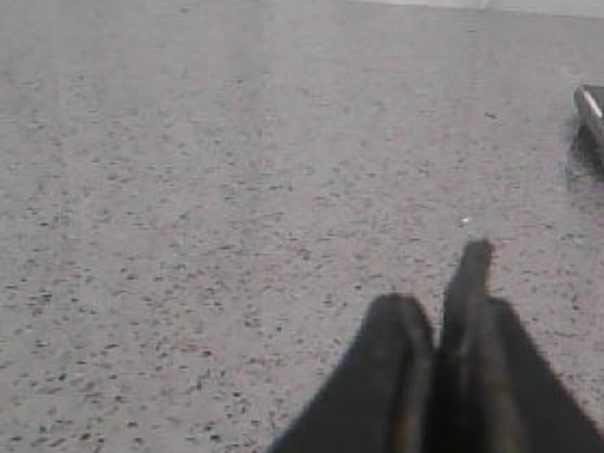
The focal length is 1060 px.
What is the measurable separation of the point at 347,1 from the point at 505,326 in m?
0.685

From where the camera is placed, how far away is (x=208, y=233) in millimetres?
402

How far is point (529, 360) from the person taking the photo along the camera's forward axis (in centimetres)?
10.3

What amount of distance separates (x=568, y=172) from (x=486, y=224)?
0.244 ft

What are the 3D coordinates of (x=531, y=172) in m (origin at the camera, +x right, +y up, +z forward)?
(0.102, 0.024, 0.465)

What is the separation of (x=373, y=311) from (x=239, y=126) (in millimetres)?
399

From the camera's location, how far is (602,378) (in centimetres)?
31.4

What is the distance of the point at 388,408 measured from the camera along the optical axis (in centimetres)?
9.3

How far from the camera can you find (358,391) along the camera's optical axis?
99 millimetres

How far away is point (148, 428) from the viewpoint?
0.964 feet

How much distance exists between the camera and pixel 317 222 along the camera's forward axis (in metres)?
0.414

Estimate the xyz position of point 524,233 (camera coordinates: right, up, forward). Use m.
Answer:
(0.086, -0.003, 0.405)

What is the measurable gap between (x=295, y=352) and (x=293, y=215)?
3.92 inches

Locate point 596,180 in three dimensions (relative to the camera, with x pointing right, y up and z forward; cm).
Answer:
(13.0, 1.9, 45.8)

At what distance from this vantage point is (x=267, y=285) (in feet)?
1.199

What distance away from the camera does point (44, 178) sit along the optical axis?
450mm

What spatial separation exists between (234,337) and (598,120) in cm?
22.2
